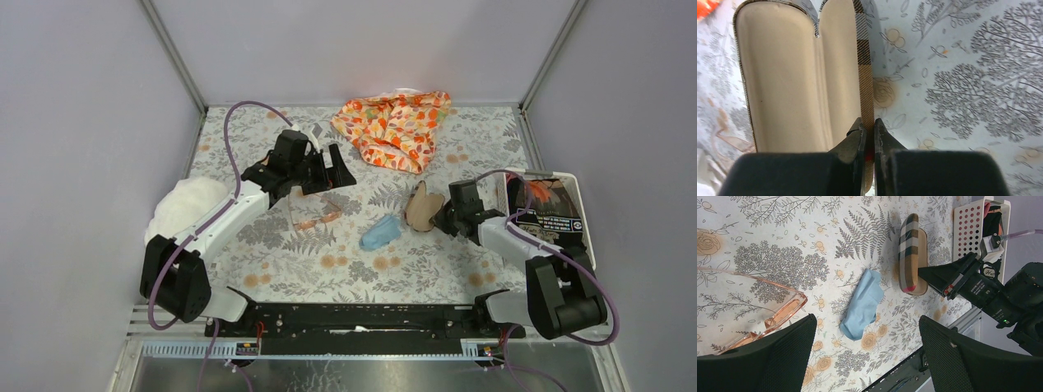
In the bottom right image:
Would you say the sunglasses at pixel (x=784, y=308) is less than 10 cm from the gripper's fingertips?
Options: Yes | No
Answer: No
